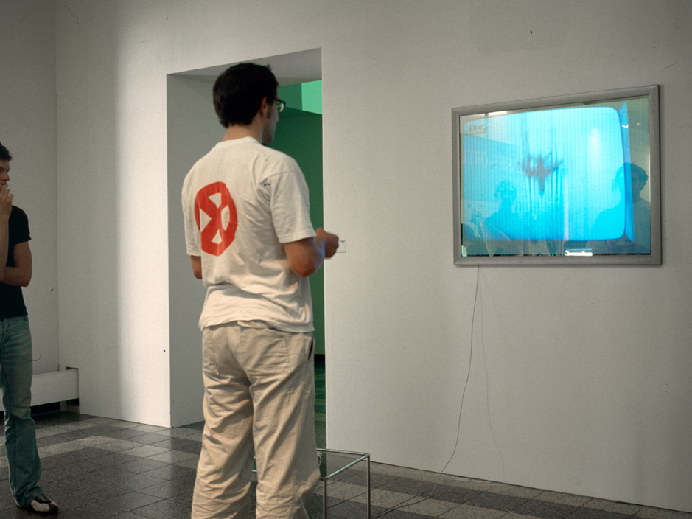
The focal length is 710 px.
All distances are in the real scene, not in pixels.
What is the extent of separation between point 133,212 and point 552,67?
305cm

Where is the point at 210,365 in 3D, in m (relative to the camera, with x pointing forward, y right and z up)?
(1.92, -0.37, -0.29)

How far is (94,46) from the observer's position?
5.24 metres

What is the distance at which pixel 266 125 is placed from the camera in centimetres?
199

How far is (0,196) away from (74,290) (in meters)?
2.59

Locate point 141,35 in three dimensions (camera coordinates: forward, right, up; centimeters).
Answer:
(499, -144, 157)

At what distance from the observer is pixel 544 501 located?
3232 mm

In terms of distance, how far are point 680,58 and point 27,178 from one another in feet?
14.4

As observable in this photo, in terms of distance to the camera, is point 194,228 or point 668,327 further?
point 668,327

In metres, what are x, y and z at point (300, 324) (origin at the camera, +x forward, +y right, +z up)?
(1.86, -0.12, -0.17)

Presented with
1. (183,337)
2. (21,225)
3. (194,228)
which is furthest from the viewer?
(183,337)

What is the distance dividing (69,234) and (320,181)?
128 inches

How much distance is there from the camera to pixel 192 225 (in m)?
2.03

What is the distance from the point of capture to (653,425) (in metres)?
3.14

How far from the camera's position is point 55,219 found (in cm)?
544

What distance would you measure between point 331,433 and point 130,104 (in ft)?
8.95

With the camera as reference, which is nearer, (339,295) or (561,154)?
(561,154)

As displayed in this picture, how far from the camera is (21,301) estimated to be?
3.06 m

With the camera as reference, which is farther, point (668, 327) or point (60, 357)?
point (60, 357)

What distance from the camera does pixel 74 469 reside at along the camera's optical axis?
383cm

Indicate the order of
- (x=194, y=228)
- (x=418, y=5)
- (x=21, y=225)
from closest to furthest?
(x=194, y=228), (x=21, y=225), (x=418, y=5)

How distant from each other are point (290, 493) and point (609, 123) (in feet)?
7.55

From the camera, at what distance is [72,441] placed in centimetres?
446
